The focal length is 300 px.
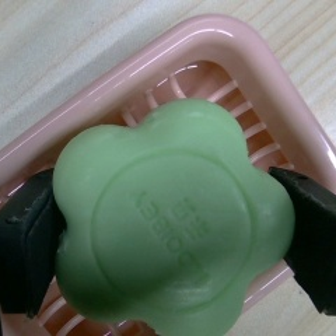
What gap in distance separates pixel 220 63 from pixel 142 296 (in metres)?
0.08

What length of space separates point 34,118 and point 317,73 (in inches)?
4.64

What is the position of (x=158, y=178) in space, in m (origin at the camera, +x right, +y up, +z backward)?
(-0.002, -0.002, -0.069)

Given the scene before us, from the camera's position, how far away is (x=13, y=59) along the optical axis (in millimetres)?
112

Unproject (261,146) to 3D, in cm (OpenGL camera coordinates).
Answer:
(3.5, 0.8, -12.0)

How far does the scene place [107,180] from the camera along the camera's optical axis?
0.225ft

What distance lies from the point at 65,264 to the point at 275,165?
85mm

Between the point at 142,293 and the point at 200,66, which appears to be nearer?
the point at 142,293

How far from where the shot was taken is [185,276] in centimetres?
7.1

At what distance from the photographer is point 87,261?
7.0cm

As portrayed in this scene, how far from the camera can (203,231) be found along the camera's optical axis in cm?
7.1

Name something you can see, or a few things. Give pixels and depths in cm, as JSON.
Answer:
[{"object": "green soap", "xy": [168, 217], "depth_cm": 7.0}, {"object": "pink dish", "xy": [235, 42], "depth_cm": 9.8}]

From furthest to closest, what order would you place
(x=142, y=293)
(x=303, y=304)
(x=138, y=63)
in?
(x=303, y=304) → (x=138, y=63) → (x=142, y=293)

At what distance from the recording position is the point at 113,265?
0.07m

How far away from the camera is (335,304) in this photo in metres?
0.07

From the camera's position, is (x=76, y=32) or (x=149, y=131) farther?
(x=76, y=32)

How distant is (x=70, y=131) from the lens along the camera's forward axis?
0.09 m

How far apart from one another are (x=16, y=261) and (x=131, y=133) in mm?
38
